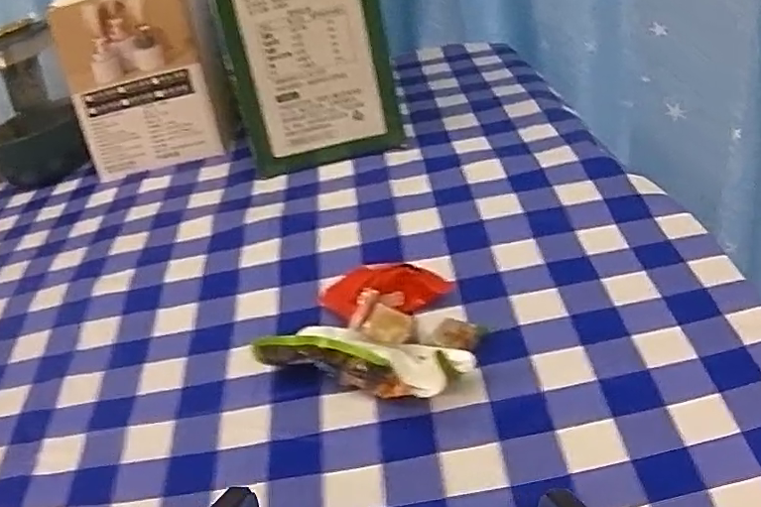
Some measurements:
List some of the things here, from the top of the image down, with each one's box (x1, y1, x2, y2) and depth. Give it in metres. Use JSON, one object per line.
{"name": "red wrapper", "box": [319, 263, 453, 324], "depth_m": 0.426}
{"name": "small beige cube", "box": [352, 290, 416, 345], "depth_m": 0.397}

